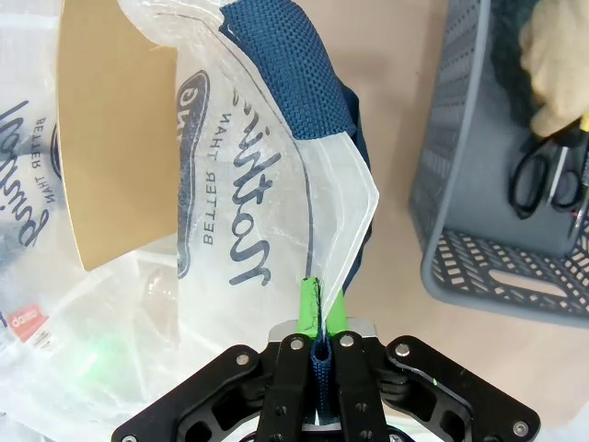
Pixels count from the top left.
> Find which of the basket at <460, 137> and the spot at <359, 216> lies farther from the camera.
basket at <460, 137>
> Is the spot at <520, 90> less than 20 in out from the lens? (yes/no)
Yes.
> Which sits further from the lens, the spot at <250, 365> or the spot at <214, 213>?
spot at <214, 213>
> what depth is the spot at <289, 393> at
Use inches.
3.2
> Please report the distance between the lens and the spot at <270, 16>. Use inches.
4.4
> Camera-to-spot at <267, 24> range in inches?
4.5
